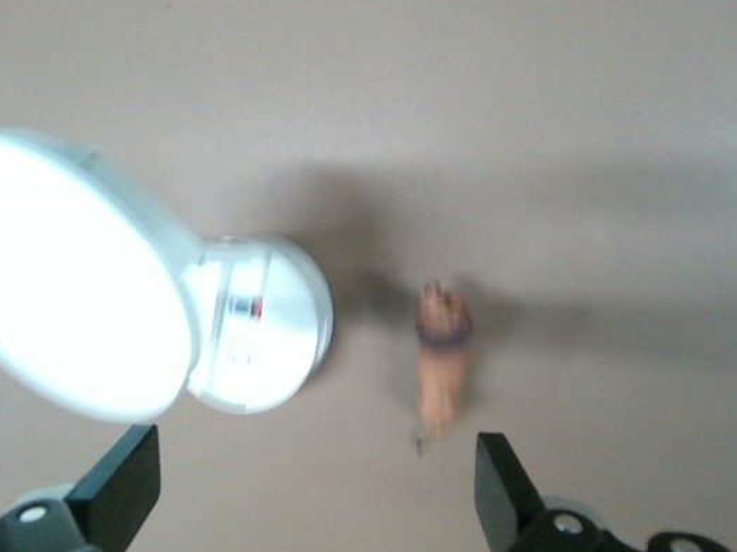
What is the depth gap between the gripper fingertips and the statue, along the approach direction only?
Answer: 14.1 centimetres
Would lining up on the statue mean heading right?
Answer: Yes
